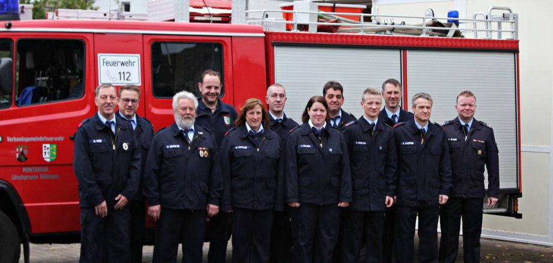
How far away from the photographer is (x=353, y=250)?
24.1ft

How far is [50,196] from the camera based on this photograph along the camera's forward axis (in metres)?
7.06

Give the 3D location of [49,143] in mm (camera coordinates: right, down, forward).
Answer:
(-2098, 108, 6953)

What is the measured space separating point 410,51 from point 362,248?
2.33 metres

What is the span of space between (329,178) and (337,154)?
0.24 m

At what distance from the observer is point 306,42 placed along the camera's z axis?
796cm

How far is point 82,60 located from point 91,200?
1463 millimetres

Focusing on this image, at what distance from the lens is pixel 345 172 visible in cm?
704

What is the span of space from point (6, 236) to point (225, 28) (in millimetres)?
2905

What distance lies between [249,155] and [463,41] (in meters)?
3.44

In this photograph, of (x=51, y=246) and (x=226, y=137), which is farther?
(x=51, y=246)

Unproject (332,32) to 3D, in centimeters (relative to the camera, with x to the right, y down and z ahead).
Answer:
(63, -111, 847)

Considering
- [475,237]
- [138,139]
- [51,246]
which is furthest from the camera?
[51,246]

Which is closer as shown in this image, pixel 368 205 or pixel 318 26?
pixel 368 205

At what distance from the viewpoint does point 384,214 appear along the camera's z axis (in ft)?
24.5

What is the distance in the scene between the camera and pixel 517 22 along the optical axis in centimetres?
928

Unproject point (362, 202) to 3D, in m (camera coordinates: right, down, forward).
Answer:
(0.83, 0.68, 7.22)

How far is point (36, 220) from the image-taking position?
7027 mm

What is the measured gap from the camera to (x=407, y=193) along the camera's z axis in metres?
7.45

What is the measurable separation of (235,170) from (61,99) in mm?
1773

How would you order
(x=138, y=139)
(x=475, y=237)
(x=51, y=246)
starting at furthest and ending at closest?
(x=51, y=246), (x=475, y=237), (x=138, y=139)

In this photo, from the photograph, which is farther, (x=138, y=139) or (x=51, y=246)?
(x=51, y=246)

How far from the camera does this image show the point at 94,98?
7082 mm
